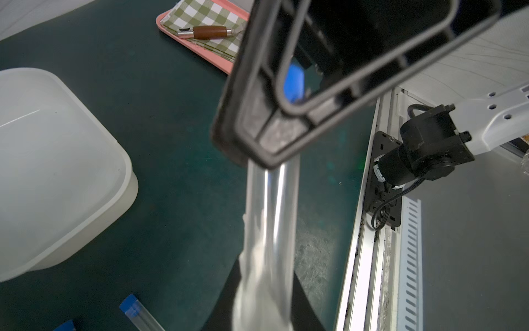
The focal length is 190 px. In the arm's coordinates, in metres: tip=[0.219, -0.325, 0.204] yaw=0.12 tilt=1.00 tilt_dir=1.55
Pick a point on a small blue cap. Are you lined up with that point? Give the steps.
Small blue cap: at (129, 306)
Spot straight below the gripper: (234, 269)
Gap right in the picture ≈ -0.120 m
Gap up in the picture ≈ -0.036 m
Picture right, in the arm's axes = (cos(yaw), sin(yaw)) = (cos(0.12), sin(0.12)) = (0.993, 0.120)
Picture up, in the arm's axes = (-sin(yaw), cos(yaw)) = (-0.120, 0.993)
Move = gap right * picture right + gap up * picture up = -0.120 * (0.993, 0.120) + (-0.036) * (-0.120, 0.993) = (-0.115, -0.050) m
Goal = tip + move = (0.219, -0.325) + (-0.115, -0.050) = (0.104, -0.375) m
Distance to move = sqrt((-0.115)^2 + (-0.050)^2) = 0.125 m
Lined up (within 0.02 m)? 0.125 >= 0.02, so no
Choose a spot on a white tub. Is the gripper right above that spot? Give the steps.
White tub: at (69, 181)
Spot straight below the gripper: (234, 269)
Gap right in the picture ≈ -0.242 m
Gap up in the picture ≈ 0.104 m
Picture right, in the arm's axes = (cos(yaw), sin(yaw)) = (cos(0.12), sin(0.12)) = (0.993, 0.120)
Picture up, in the arm's axes = (-sin(yaw), cos(yaw)) = (-0.120, 0.993)
Move = gap right * picture right + gap up * picture up = -0.242 * (0.993, 0.120) + 0.104 * (-0.120, 0.993) = (-0.253, 0.074) m
Goal = tip + move = (0.219, -0.325) + (-0.253, 0.074) = (-0.034, -0.251) m
Distance to move = sqrt((-0.253)^2 + 0.074^2) = 0.264 m
Lined up (within 0.02 m)? 0.264 >= 0.02, so no
